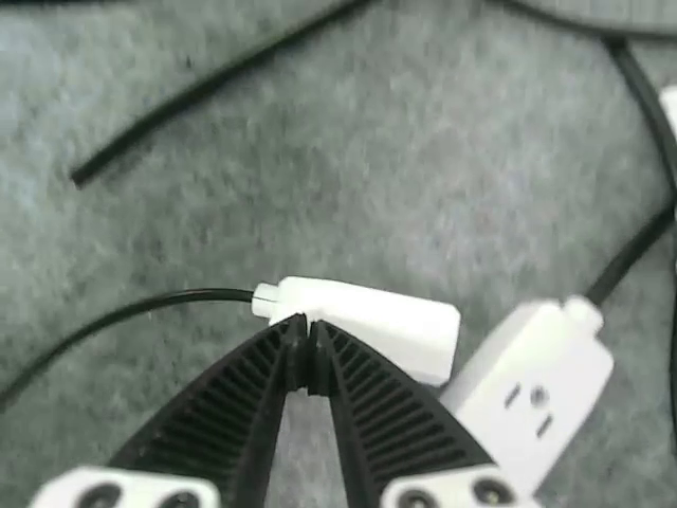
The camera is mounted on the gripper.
Depth to the surface at (185, 41), please. I need it in m.

The distance from the camera to the surface at (185, 41) is 0.152 m.

Give me the depth of the white outlet socket located at (529, 385). I need it in m.

The distance between the camera and the white outlet socket located at (529, 385) comes out to 0.132 m.

Is the surface at (206, 360) out past 0.3 m from the camera? (yes/no)

no

Please tell me the depth of the surface at (473, 163) as seen from the camera. I need it in m.

The range from the camera to the surface at (473, 163) is 0.152 m.

camera to the surface at (485, 323) distance pls
I need it in m.

The camera sees the surface at (485, 323) at a depth of 0.152 m.

What distance is the surface at (349, 146) from the camera at, in m?

The image puts the surface at (349, 146) at a depth of 0.152 m.

Please tell me the depth of the surface at (154, 46) as seen from the camera. I need it in m.

In this image, the depth of the surface at (154, 46) is roughly 0.151 m.

So how far away from us is the surface at (491, 294) in this picture, in m?

The surface at (491, 294) has a depth from the camera of 0.152 m.

